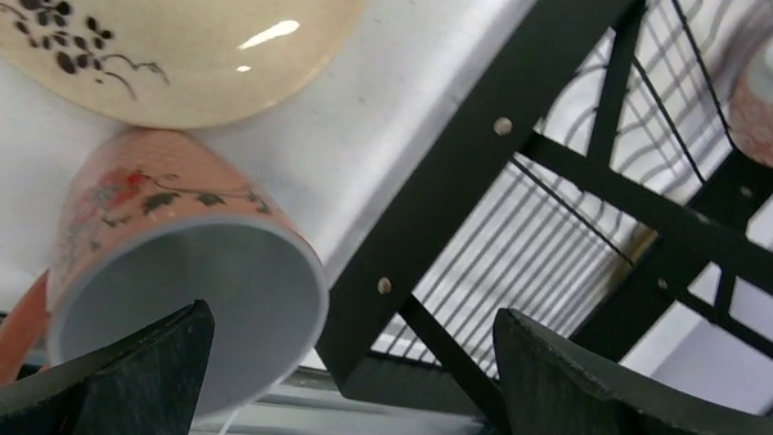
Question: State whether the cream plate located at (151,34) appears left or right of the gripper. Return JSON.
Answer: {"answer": "left"}

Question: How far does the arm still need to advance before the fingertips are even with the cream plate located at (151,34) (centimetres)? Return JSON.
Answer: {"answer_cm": 10}

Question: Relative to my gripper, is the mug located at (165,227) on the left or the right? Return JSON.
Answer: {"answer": "left"}

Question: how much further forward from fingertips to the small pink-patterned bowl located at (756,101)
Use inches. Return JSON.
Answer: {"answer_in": 9}

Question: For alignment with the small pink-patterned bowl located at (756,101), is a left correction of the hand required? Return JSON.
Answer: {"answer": false}

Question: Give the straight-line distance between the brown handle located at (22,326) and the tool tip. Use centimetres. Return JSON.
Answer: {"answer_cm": 12}

